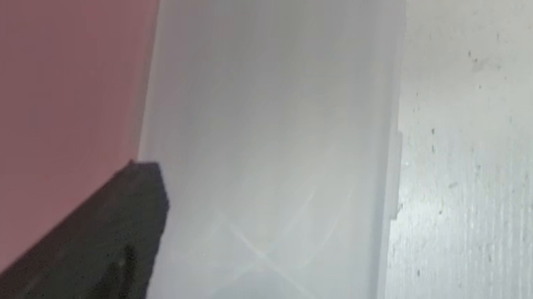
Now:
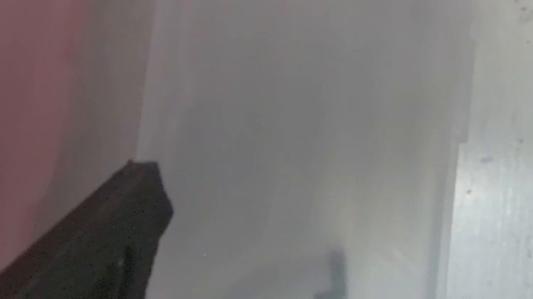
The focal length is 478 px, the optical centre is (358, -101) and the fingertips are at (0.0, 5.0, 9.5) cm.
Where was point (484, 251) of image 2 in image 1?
[455, 259]
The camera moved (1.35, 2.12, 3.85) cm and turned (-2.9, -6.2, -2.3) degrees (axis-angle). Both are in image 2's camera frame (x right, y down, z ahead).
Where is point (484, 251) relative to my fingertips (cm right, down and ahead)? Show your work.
In image 1: (455, 259)
Lens distortion: small, but non-square pixels can throw off triangulation
Estimated depth ~ 14.3 cm
Right of the camera ~ 3.7 cm
Down from the camera ~ 9.9 cm
Offset = (right, down, depth) - fingertips = (3.7, 9.9, 14.3) - (0.0, 5.0, 9.5) = (3.7, 4.9, 4.8) cm
Between the fingers? no
